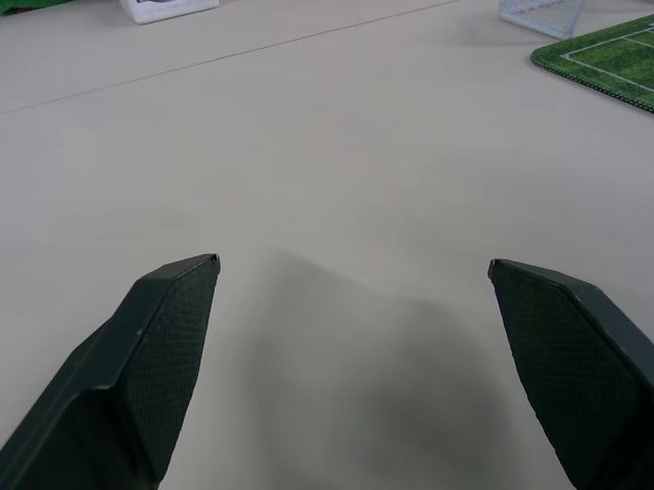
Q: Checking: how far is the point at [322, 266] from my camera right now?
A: Roughly 13.0cm
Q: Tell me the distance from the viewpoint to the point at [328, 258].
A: Roughly 13.2cm
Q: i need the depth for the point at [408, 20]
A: Roughly 29.3cm
